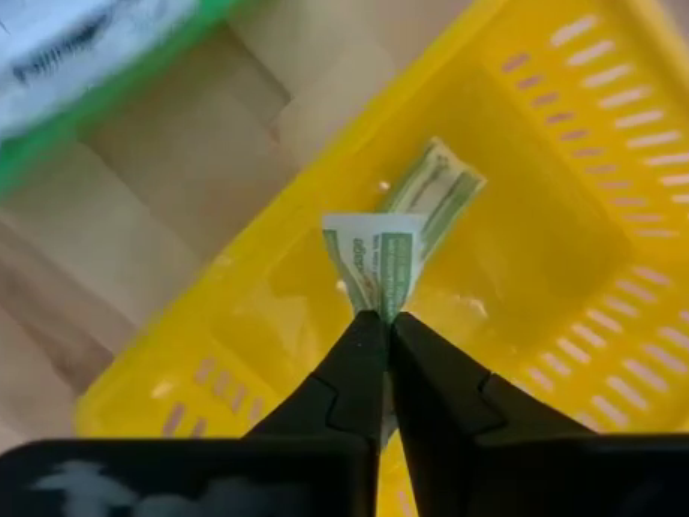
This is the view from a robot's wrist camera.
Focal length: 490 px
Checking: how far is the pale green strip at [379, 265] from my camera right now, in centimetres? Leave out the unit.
10.7
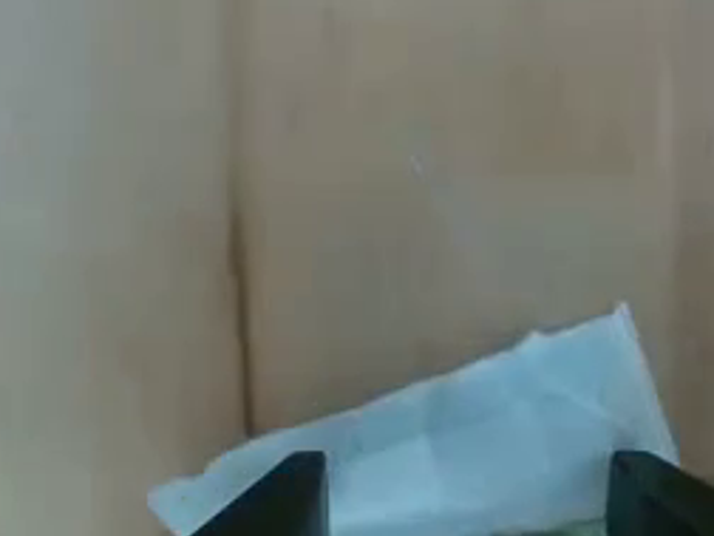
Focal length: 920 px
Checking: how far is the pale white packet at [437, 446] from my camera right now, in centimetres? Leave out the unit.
10.9
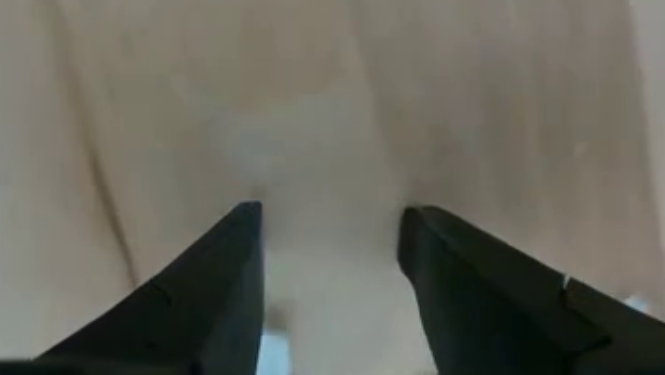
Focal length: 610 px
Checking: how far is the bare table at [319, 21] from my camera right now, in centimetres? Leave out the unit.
9.6
